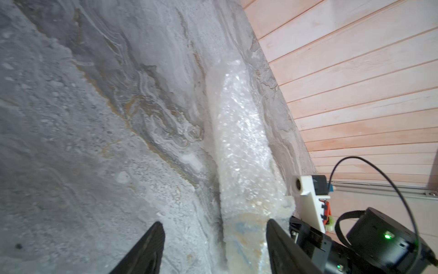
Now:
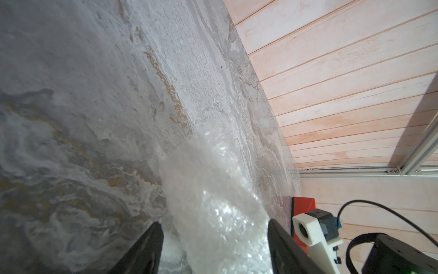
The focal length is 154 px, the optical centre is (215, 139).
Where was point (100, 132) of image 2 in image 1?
[170, 89]
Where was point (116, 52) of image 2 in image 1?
[180, 52]
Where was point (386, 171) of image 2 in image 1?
[424, 193]
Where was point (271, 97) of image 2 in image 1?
[289, 100]
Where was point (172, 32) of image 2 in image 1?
[209, 43]
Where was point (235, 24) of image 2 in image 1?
[258, 38]
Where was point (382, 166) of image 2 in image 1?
[420, 187]
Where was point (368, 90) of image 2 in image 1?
[388, 99]
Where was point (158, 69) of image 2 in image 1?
[199, 63]
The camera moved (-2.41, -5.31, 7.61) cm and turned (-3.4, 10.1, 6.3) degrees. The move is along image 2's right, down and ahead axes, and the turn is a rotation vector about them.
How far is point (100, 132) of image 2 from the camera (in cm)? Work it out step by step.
In image 1: (170, 89)
Lens distortion: small
With the camera's turn undone = (170, 89) rotated by (3.4, -10.1, -6.3) degrees = (131, 82)
Parallax in y = 82 − 132 = -50 px
Pixels from centre = 82 − 139 = -57 px
Depth = (focal length × move down − pixels from centre × move ahead) ÷ parallax = (154 × (-5.31) − (-57) × 7.61) ÷ (-50) = (-817.74 − (-433.77)) ÷ (-50) = -383.97 ÷ (-50) = 7.7 cm
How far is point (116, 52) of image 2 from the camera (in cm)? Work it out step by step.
In image 1: (180, 52)
Lens distortion: small, but non-square pixels can throw off triangulation
Depth by eye ≈ 9.8 cm
